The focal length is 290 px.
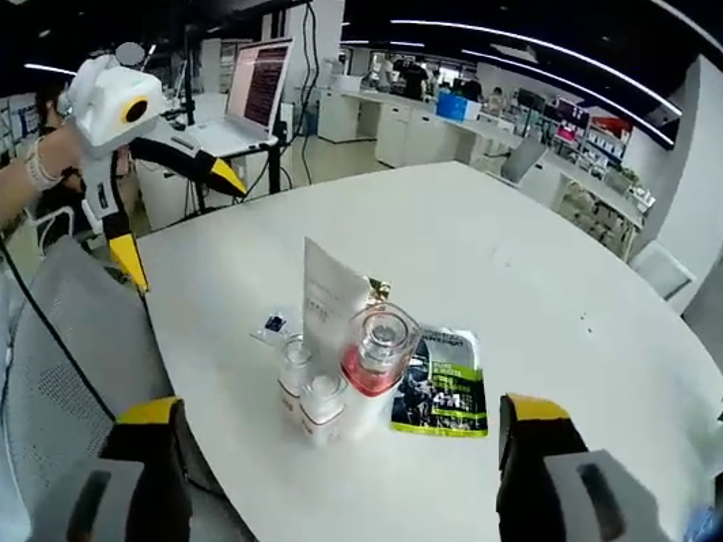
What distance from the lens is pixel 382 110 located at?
8.974 ft

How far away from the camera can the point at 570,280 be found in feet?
1.748

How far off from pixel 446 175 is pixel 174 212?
1614mm

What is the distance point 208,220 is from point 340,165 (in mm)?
2496

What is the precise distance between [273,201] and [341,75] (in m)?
3.248

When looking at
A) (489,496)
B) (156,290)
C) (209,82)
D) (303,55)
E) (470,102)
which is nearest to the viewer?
(489,496)

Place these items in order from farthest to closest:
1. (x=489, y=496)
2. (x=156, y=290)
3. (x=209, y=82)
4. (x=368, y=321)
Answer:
(x=209, y=82)
(x=156, y=290)
(x=489, y=496)
(x=368, y=321)

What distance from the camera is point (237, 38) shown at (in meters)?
3.365

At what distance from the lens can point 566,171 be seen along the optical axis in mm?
1732

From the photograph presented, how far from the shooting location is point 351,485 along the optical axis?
21.3 centimetres

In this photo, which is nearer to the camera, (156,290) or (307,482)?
(307,482)

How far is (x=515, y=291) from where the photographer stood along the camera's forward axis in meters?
0.473

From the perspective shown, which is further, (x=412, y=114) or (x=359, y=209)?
(x=412, y=114)

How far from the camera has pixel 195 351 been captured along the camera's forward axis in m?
0.297

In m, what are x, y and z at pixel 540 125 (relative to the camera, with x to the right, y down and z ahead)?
(3.194, -2.547, 3.855)

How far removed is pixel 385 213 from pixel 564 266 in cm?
46.5

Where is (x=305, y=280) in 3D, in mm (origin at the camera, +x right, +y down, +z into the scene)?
(-40, 7, 199)

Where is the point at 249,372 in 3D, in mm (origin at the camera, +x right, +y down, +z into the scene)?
(-125, 116, 291)

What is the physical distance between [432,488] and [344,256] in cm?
37.2

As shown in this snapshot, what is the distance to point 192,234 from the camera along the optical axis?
0.476 m

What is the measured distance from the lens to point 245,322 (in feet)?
1.135

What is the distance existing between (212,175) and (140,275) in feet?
0.406

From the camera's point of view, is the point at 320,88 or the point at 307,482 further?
the point at 320,88
